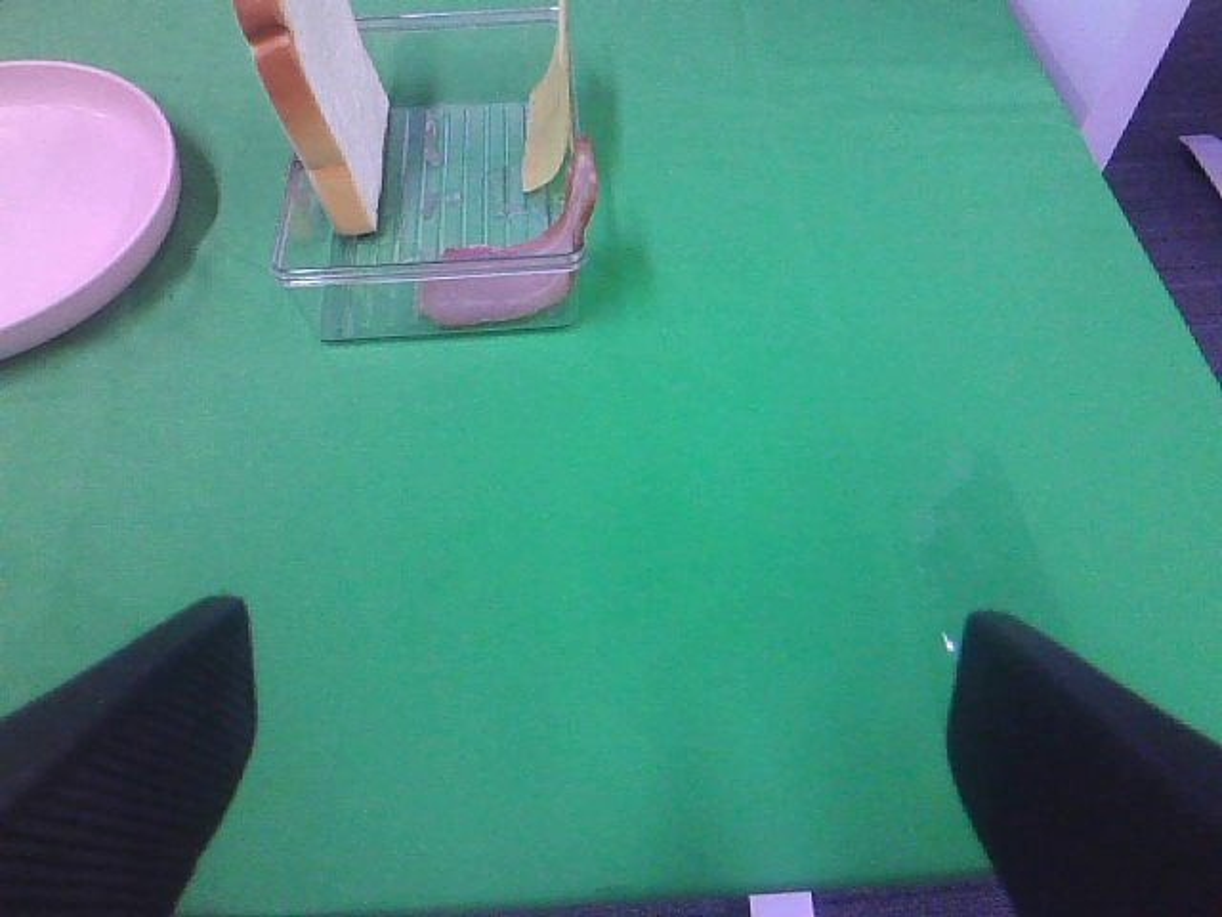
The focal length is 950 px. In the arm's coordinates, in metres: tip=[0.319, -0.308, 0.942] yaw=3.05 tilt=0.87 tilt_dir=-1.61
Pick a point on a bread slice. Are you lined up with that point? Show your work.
Bread slice: at (312, 58)
Where the gripper would land if it went straight down: (641, 846)
Gap right in the picture ~ -0.134 m
Gap up in the picture ~ 0.308 m
Picture right, in the arm's axes = (cos(yaw), sin(yaw)) = (cos(3.05), sin(3.05)) = (-0.996, 0.091)
Picture up, in the arm's axes = (-sin(yaw), cos(yaw)) = (-0.091, -0.996)
Move = gap right * picture right + gap up * picture up = -0.134 * (-0.996, 0.091) + 0.308 * (-0.091, -0.996) = (0.105, -0.319) m
Target = tip + move = (0.319, -0.308) + (0.105, -0.319) = (0.424, -0.627) m
Length of the move = sqrt(0.105**2 + (-0.319)**2) = 0.336 m
Lined up (within 0.02 m)? 0.336 >= 0.02, so no
